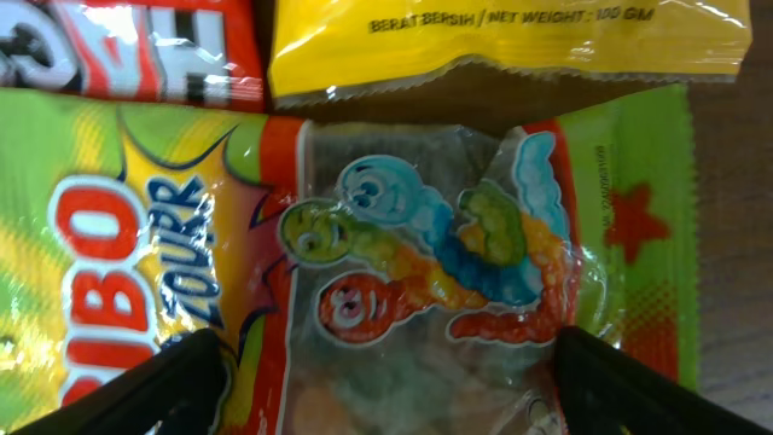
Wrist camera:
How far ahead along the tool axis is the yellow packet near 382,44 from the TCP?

Something like 27 mm.

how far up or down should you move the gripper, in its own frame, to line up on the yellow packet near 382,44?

The gripper should go 70 mm up.

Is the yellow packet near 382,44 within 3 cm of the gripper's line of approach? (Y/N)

N

